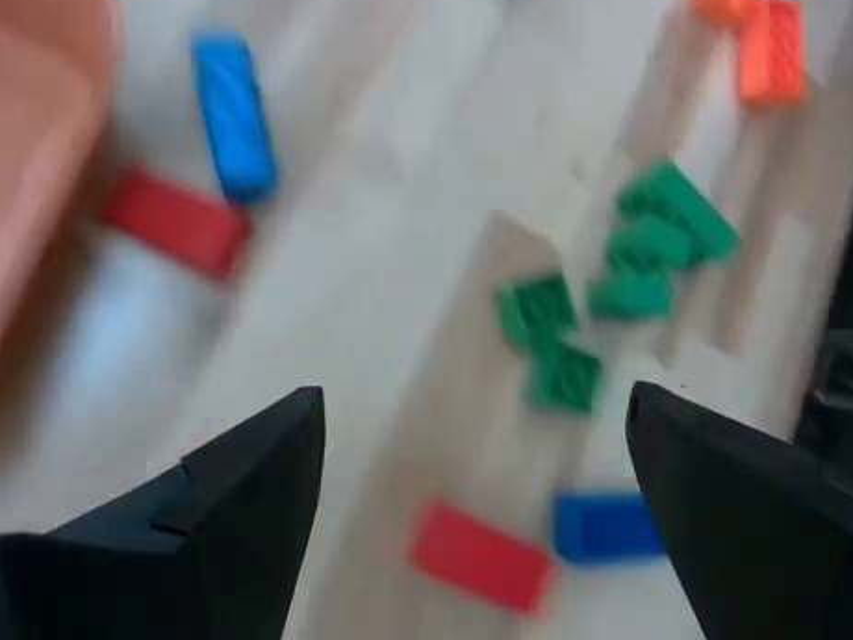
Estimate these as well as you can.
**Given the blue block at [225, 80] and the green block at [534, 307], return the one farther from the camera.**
green block

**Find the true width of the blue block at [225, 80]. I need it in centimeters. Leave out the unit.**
2.3

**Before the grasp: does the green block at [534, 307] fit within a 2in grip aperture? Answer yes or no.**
yes

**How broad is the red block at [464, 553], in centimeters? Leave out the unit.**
2.7

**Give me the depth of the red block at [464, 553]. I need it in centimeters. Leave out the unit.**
26.1

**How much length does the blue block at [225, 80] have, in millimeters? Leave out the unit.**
70

